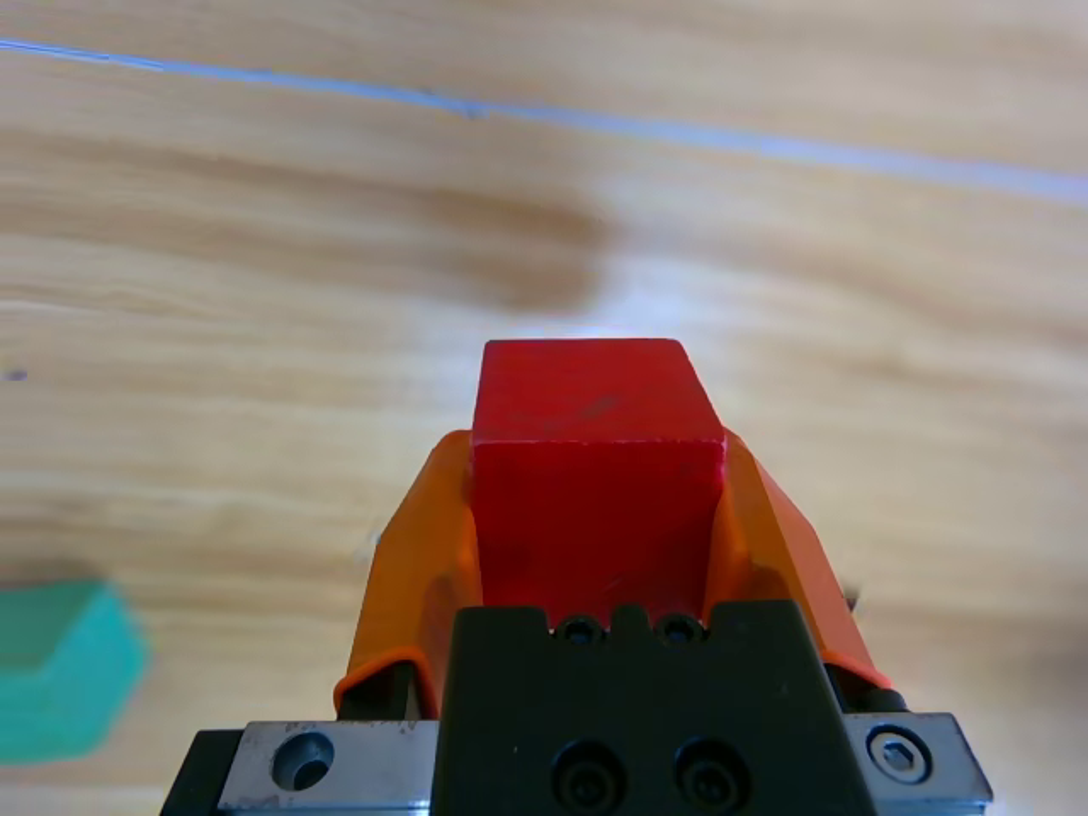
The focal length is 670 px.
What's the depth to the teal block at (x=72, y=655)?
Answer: Approximately 21.1cm.
